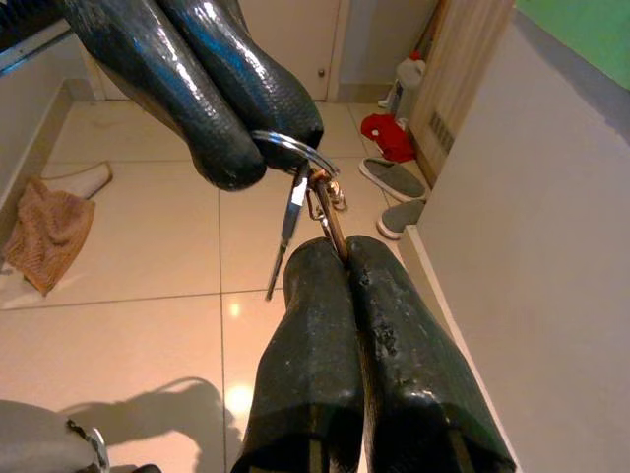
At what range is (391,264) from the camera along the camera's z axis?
0.269 feet

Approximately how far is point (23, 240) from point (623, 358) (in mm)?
1246

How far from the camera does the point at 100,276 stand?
0.967 metres

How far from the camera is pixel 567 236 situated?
1.846ft

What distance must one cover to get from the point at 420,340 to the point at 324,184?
40mm

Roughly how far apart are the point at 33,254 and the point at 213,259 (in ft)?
1.430

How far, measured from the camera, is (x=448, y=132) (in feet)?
3.486

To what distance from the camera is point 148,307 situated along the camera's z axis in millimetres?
920

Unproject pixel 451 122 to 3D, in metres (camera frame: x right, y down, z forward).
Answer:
(0.361, -0.290, 1.045)

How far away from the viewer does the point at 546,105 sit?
582 mm

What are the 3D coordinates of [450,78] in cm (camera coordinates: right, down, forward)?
(35.7, -40.7, 104.1)

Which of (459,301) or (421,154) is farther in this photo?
(421,154)

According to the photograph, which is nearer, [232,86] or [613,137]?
[232,86]

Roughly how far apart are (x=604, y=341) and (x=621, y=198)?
187 mm

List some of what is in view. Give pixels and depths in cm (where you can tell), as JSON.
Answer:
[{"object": "key ring", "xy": [297, 148]}, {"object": "clip", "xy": [328, 219], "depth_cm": 8.9}]

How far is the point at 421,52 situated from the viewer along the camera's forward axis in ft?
4.340

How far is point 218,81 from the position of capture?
0.272 feet

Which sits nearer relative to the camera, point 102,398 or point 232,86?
point 232,86
